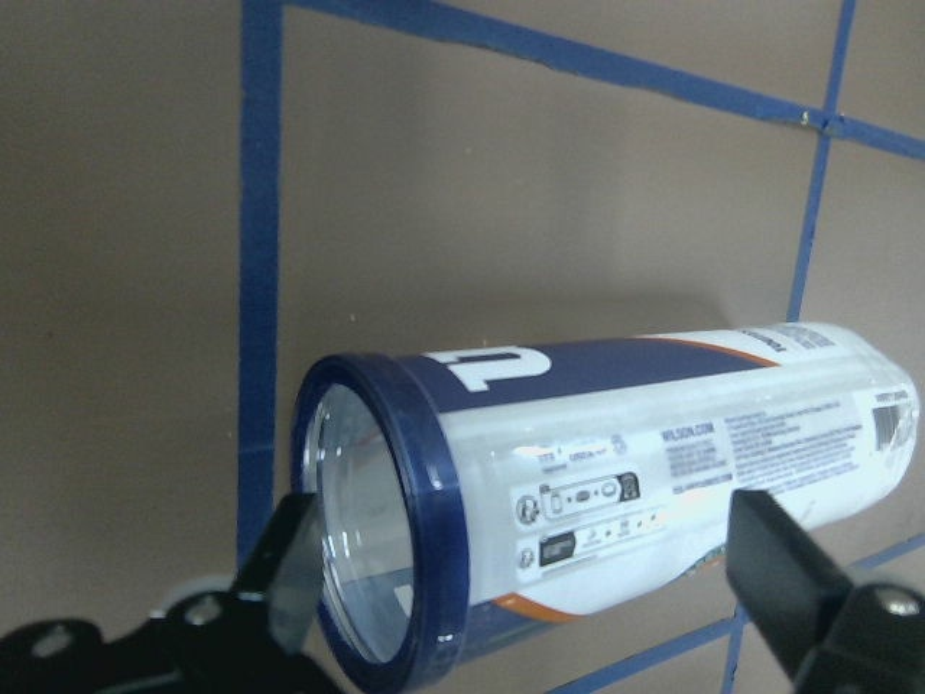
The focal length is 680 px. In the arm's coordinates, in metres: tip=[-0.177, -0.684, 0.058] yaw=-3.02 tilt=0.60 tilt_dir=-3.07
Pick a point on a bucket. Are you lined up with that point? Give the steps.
Bucket: pixel (622, 477)
Spot straight below the gripper: (522, 508)
Offset right in the picture: about 0.016 m
Offset up in the picture: about 0.009 m
Picture right, in the arm's axes = (cos(yaw), sin(yaw)) = (cos(-3.02), sin(-3.02)) = (-0.993, -0.121)
Picture up, in the arm's axes = (-sin(yaw), cos(yaw)) = (0.121, -0.993)
Move = offset right * picture right + offset up * picture up = 0.016 * (-0.993, -0.121) + 0.009 * (0.121, -0.993) = (-0.015, -0.011) m
New position = tip + move = (-0.177, -0.684) + (-0.015, -0.011) = (-0.192, -0.695) m
Length of the move = sqrt((-0.015)^2 + (-0.011)^2) = 0.019 m
Lined up (within 0.02 m)? 0.019 < 0.02, so yes
